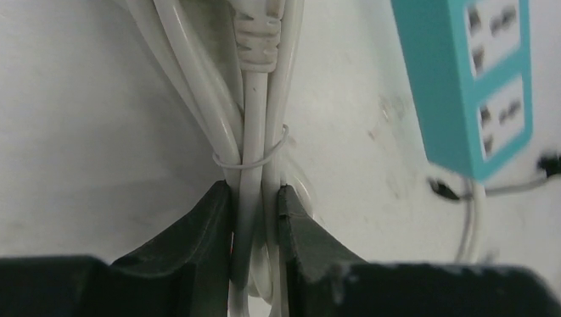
<question>Measure how far pixel 294,169 and pixel 250,140 are from each other.
(1) 10cm
(2) 2cm
(3) 5cm
(4) 3cm</question>
<answer>3</answer>
<question>does pixel 406,86 sit closer to the lens than pixel 210,206 does
(1) Yes
(2) No</question>
<answer>2</answer>
<question>Pixel 294,169 or pixel 250,140: which one is nearer the camera?
(1) pixel 294,169
(2) pixel 250,140</question>
<answer>2</answer>
<question>Tell me how far into the scene pixel 169,141 sits, measured from the camera.
(1) 33cm
(2) 22cm
(3) 14cm
(4) 9cm</question>
<answer>3</answer>
<question>Compute the depth of pixel 365,160 in camera coordinates.
(1) 30cm
(2) 20cm</question>
<answer>2</answer>
